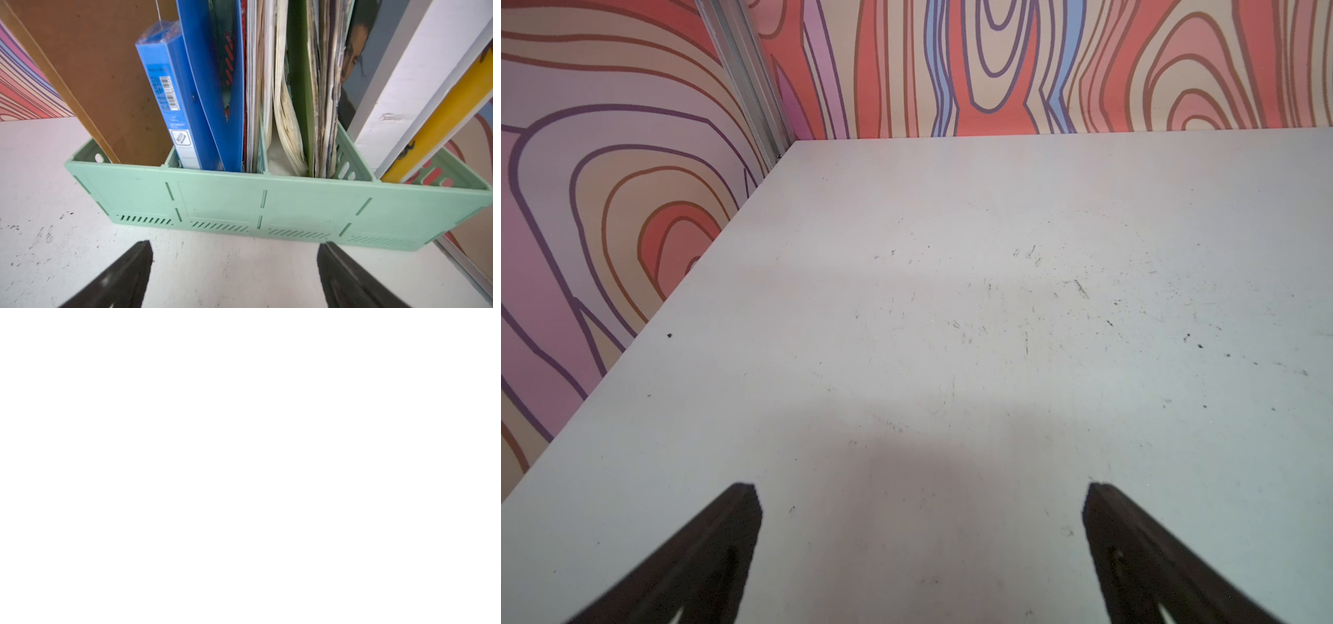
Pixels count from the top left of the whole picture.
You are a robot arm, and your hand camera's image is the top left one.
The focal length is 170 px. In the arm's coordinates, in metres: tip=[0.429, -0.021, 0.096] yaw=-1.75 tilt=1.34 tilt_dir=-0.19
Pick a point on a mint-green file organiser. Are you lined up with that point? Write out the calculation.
Mint-green file organiser: at (267, 202)
Going straight down, the gripper lands at: (237, 297)
Offset right in the image ~ 0.024 m
Offset up in the image ~ 0.049 m
Image right, in the arm's axes = (cos(yaw), sin(yaw)) = (cos(-1.75), sin(-1.75)) = (-0.178, -0.984)
Image up, in the arm's axes = (-sin(yaw), cos(yaw)) = (0.984, -0.178)
Move = offset right * image right + offset up * image up = 0.024 * (-0.178, -0.984) + 0.049 * (0.984, -0.178) = (0.044, -0.032) m
Target = tip + move = (0.429, -0.021) + (0.044, -0.032) = (0.473, -0.053) m
Distance to move = sqrt(0.044**2 + (-0.032)**2) = 0.054 m
Lined up (within 0.02 m)? 0.054 >= 0.02, so no
